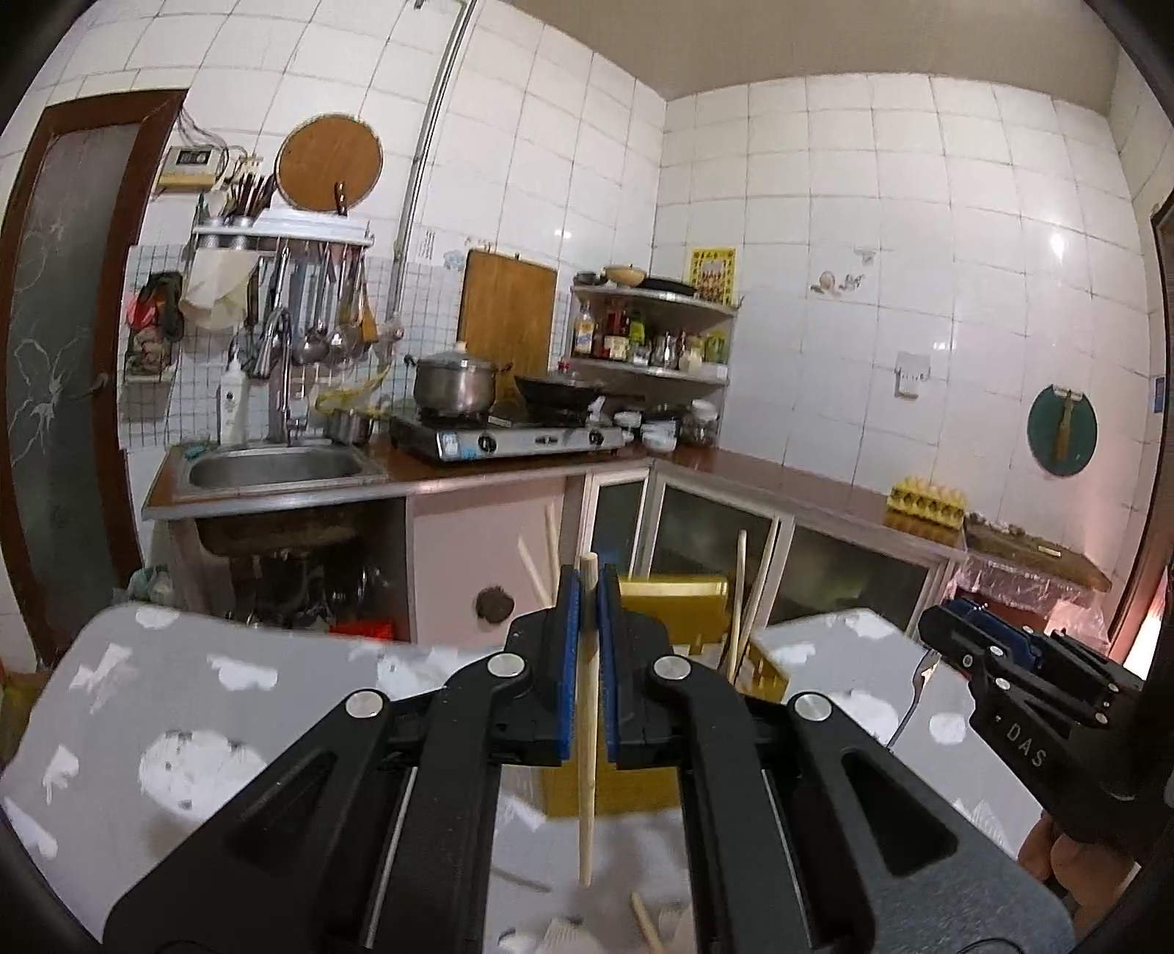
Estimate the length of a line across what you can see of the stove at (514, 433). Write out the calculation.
True size ≈ 77.6 cm
Edges: (388, 430), (623, 437)
Apparent size = √((623 - 388)² + (437 - 430)²) = 235 px
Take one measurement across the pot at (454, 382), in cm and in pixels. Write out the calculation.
True size ≈ 29.6 cm
Edges: (413, 391), (511, 366)
Apparent size = √((511 - 413)² + (391 - 366)²) = 101 px
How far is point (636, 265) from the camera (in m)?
2.155
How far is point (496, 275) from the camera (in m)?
1.597
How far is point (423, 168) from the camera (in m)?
1.251
